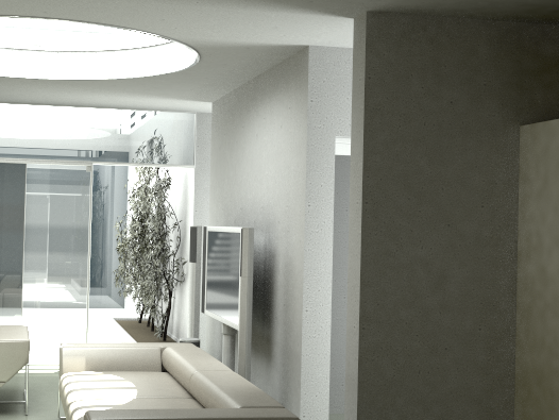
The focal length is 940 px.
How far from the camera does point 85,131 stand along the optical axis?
9840 mm

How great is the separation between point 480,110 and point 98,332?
8139 millimetres

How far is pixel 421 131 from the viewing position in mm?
5424

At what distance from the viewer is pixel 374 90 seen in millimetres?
5351

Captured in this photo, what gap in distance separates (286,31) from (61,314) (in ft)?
16.3

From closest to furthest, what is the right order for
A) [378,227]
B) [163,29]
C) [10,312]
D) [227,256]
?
[378,227], [163,29], [227,256], [10,312]

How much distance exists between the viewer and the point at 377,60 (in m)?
5.36

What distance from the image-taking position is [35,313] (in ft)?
31.6

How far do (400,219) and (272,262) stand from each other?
73.1 inches

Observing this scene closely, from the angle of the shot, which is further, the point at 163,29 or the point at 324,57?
the point at 324,57

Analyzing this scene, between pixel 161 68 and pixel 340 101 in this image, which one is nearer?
pixel 340 101

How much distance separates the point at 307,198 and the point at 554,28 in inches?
72.6

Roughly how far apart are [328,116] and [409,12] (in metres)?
1.19

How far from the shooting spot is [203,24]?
5734 mm

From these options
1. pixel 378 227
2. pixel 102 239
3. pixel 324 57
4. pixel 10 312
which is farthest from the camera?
pixel 102 239

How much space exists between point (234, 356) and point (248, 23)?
9.98 ft

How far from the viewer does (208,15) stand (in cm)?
547

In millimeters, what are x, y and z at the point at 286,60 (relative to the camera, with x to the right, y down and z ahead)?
(47, -1087, 6859)

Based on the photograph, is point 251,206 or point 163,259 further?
point 163,259

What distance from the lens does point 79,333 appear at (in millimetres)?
9763

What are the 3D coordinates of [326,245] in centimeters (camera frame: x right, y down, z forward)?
(31, 23, 636)

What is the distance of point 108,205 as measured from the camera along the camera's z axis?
52.3 ft

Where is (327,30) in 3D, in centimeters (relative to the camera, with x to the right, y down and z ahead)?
(29, -111, 586)
